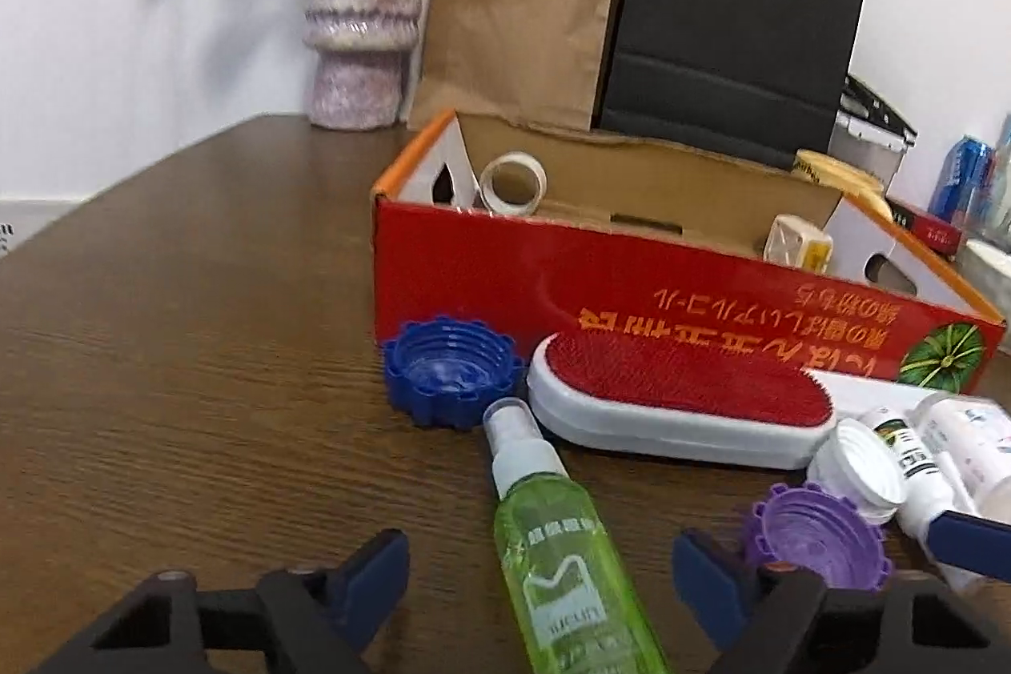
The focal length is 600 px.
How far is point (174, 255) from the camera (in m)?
0.314
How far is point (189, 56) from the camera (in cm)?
63.3
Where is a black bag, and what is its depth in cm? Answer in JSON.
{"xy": [738, 27], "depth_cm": 51.3}
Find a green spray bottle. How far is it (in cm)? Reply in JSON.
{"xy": [570, 571], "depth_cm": 13.8}
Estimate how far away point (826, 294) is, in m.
0.248
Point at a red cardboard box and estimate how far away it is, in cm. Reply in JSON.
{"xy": [626, 291], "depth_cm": 24.9}
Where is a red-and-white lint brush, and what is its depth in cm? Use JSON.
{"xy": [678, 399], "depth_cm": 22.4}
